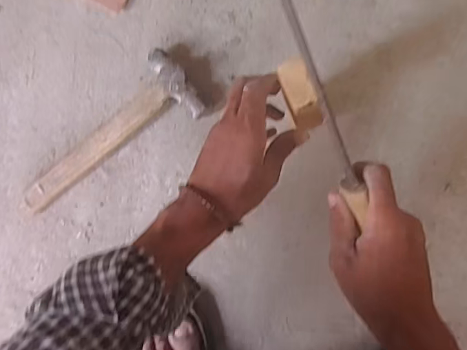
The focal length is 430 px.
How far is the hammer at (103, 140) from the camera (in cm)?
51.2
